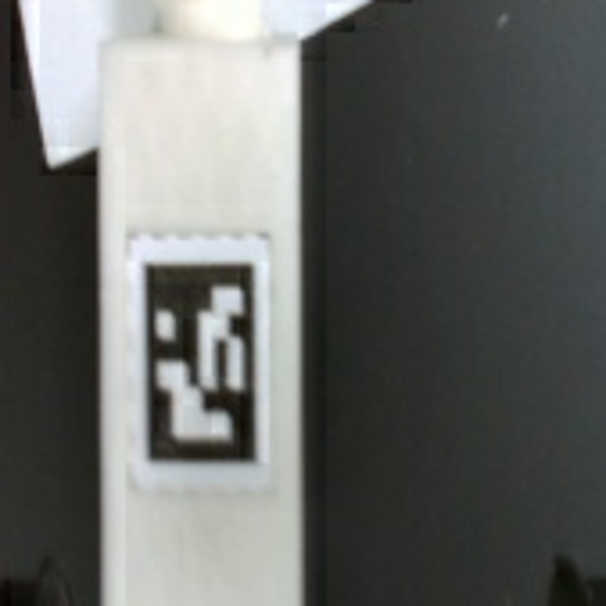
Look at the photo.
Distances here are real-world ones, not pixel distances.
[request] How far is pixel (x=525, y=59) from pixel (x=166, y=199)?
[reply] About 3.3 inches, straight-line.
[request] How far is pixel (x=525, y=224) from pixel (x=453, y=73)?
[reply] About 1.0 inches, straight-line.
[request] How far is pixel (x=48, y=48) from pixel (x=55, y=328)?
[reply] About 1.5 inches, straight-line.
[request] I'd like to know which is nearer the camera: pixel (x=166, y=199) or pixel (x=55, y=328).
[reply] Pixel (x=166, y=199) is closer.
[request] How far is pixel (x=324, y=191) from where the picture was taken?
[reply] It's roughly 5.3 inches from the lens.
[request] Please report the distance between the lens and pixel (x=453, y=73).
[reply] Depth: 5.3 inches.
